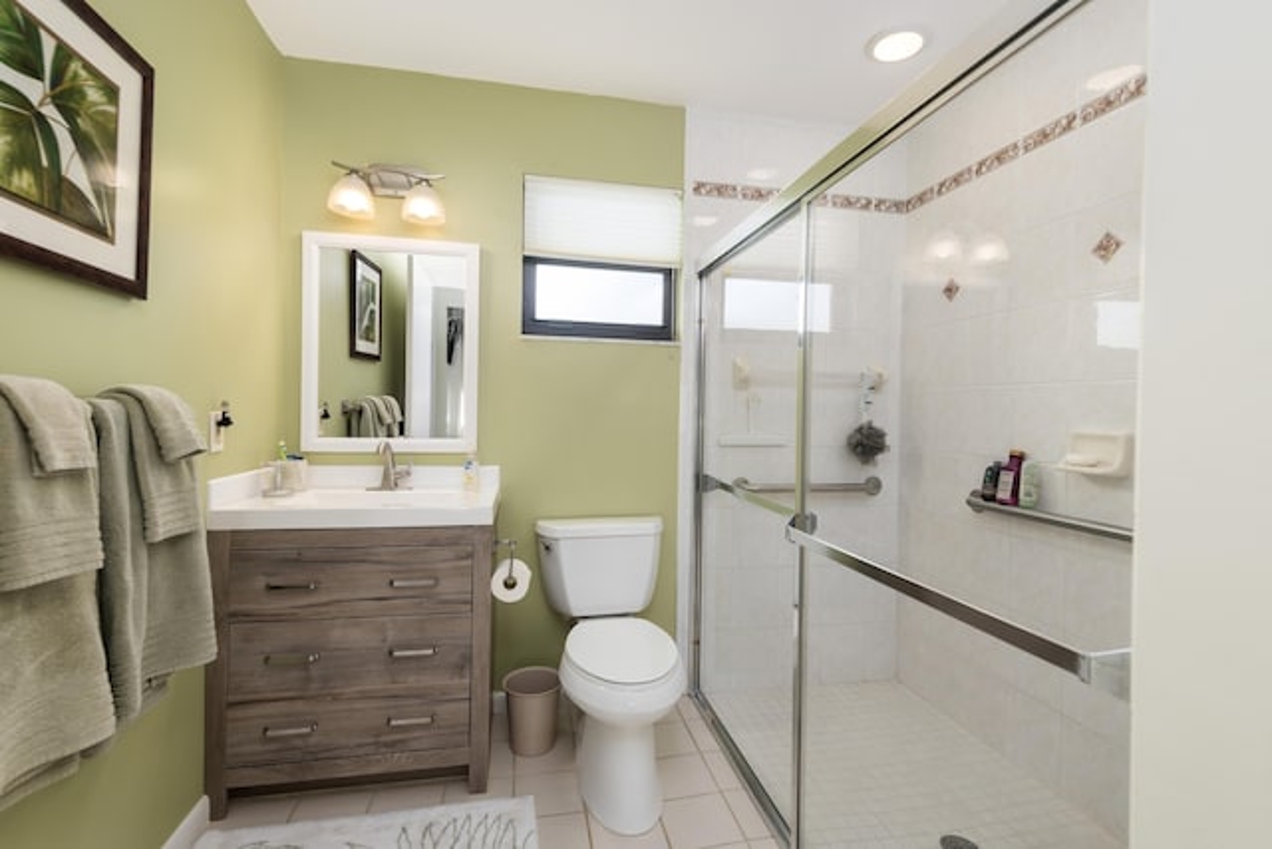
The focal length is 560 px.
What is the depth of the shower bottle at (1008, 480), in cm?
146.3
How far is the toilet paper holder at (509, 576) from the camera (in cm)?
191.1
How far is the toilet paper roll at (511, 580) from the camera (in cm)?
190.4
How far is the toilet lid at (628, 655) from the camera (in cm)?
171.9
